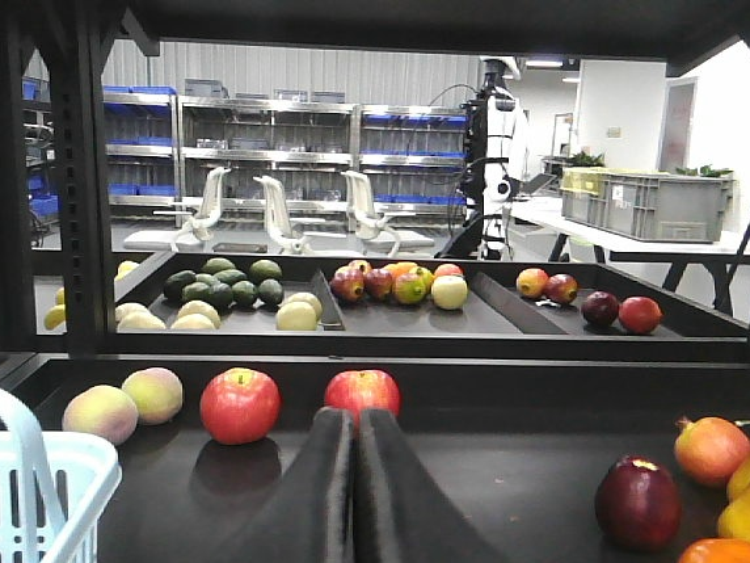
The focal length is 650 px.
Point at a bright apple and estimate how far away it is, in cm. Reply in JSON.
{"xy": [241, 399], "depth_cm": 77.4}
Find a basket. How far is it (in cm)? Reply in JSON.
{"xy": [25, 492], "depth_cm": 33.0}
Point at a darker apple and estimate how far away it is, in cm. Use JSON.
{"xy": [640, 315], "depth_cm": 128.4}
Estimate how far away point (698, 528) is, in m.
0.657
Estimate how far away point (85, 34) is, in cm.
84.9
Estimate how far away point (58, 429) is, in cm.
79.5
